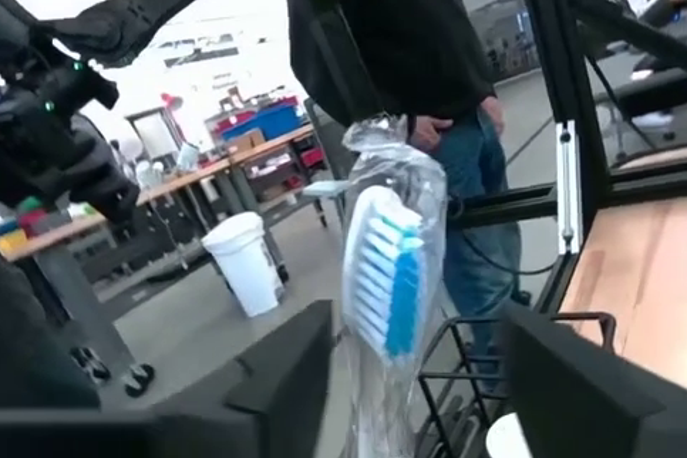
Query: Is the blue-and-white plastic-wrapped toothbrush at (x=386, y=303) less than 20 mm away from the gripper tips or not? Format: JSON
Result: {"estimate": false}
